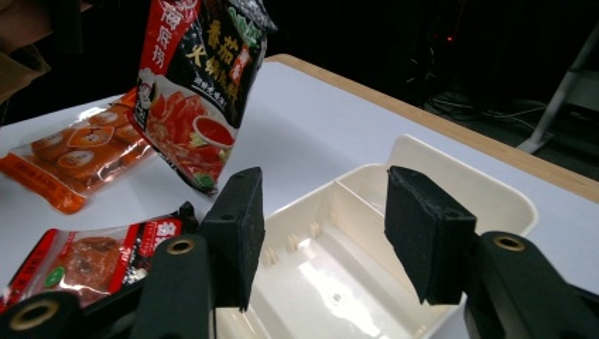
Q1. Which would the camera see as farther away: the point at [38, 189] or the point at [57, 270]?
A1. The point at [38, 189]

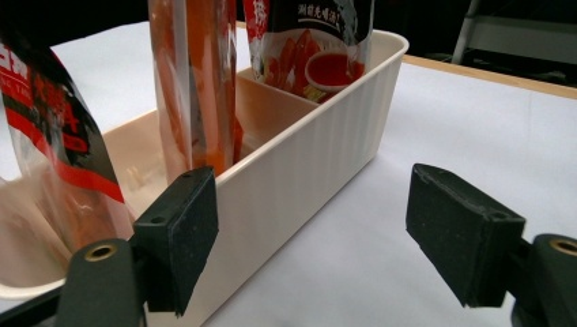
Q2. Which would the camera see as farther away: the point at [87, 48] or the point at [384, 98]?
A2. The point at [87, 48]

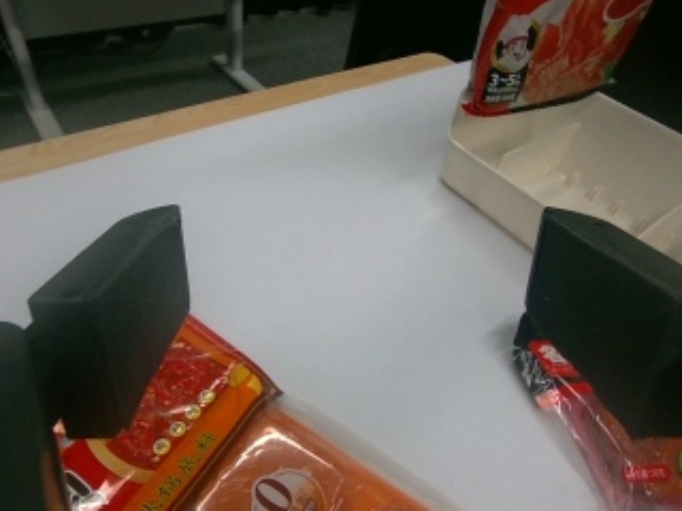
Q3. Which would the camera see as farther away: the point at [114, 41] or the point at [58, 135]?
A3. The point at [114, 41]

